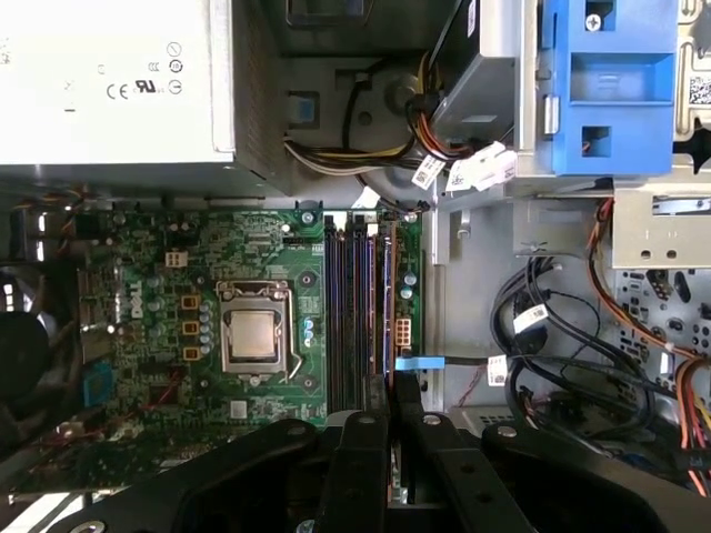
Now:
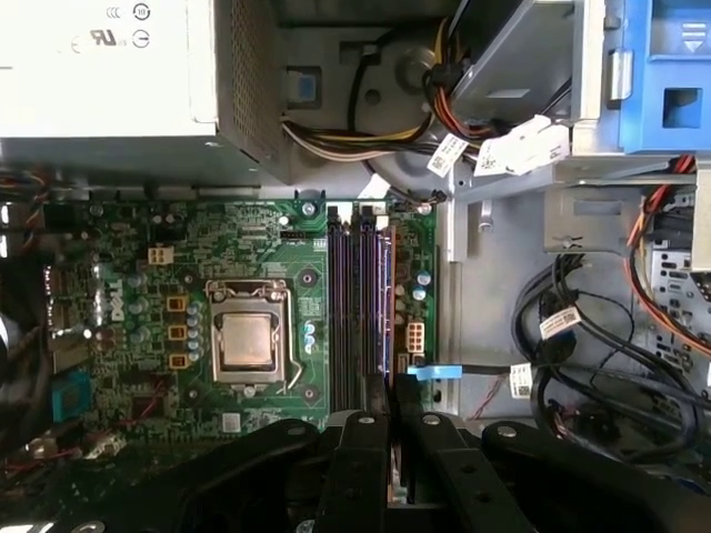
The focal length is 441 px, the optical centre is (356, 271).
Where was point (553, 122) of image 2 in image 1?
[507, 148]
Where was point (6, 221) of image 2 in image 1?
[42, 229]
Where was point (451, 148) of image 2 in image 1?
[432, 164]
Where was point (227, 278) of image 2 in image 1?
[235, 279]
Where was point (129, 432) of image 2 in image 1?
[146, 418]
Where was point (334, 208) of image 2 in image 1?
[331, 217]
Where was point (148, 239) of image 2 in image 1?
[165, 244]
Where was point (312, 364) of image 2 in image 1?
[311, 357]
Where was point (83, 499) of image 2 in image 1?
[110, 472]
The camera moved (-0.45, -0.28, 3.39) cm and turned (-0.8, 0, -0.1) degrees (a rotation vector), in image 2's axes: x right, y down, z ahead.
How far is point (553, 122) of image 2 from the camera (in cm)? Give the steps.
Match in image 1: (507, 148)
Lens distortion: small
Without the rotation = (507, 148) rotated by (0.8, 0, 0.1) degrees = (508, 142)
Shift in x = 508 − 553 = -45 px
Pixels from centre = 508 − 356 = 152 px
Depth = (focal length × move right − pixels from centre × move ahead) / shift = (441 × (-0.45) − 152 × 3.39) / (-45) = (-198.45 − 515.28) / (-45) = -713.73 / (-45) = 15.9 cm
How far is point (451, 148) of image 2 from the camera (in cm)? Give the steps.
Match in image 1: (432, 164)
Lens distortion: small
Without the rotation = (432, 164) rotated by (0.8, 0, 0.1) degrees = (432, 158)
Shift in x = 432 − 451 = -19 px
Pixels from centre = 432 − 356 = 76 px
Depth = (focal length × move right − pixels from centre × move ahead) / shift = (441 × (-0.45) − 76 × 3.39) / (-19) = (-198.45 − 257.64) / (-19) = -456.09 / (-19) = 24.0 cm
